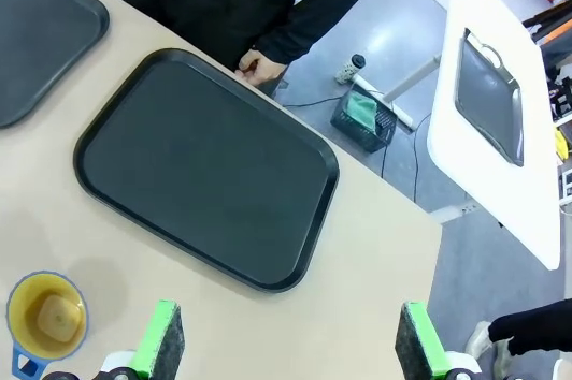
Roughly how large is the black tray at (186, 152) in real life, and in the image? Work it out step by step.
Physical size ≈ 34.6 cm
Opposite edges: (107, 104), (319, 232)
Size in pixels = √((319 − 107)² + (232 − 104)²) = 248 px
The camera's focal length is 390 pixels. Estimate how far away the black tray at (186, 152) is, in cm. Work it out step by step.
Depth = focal length × physical size ÷ size in pixels = 390 × 34.6 ÷ 248 = 54.4 cm
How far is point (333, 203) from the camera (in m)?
0.602
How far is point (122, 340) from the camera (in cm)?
39.6
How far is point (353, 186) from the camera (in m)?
0.631
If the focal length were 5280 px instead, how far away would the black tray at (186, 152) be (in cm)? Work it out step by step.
Depth = focal length × physical size ÷ size in pixels = 5280 × 34.6 ÷ 248 = 736.6 cm
